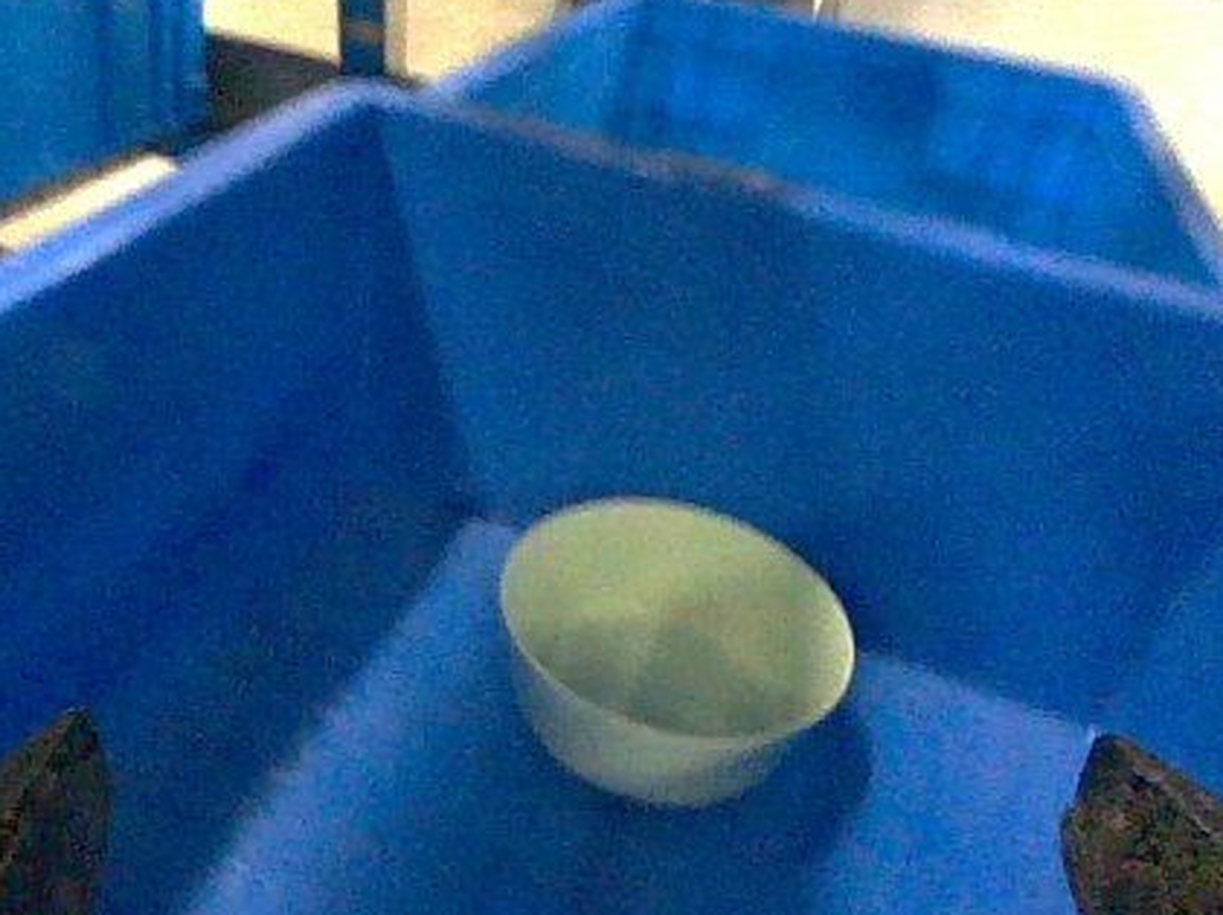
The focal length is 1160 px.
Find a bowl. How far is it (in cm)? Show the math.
Pixel: (675, 646)
Edge pixels: (540, 520), (781, 760)
Size in pixels = √((781 - 540)² + (760 - 520)²) = 340 px
Real size ≈ 11.8 cm
Distance = focal length · real size / size in pixels = 1160 · 11.8 / 340 = 40.3 cm
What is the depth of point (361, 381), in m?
0.460
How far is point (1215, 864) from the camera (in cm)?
8.0
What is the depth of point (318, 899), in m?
0.340
